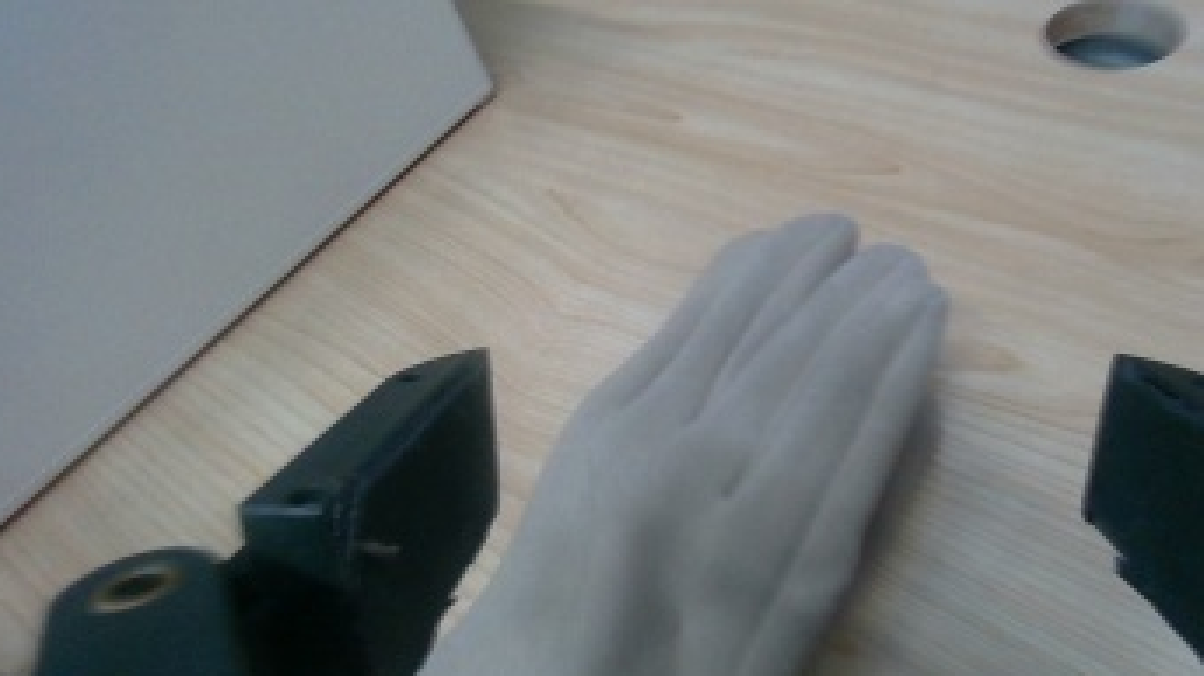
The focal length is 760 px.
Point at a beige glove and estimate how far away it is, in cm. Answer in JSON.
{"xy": [617, 667], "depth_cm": 17.0}
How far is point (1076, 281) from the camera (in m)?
0.232
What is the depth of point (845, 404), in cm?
18.9
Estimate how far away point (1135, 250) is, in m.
0.234
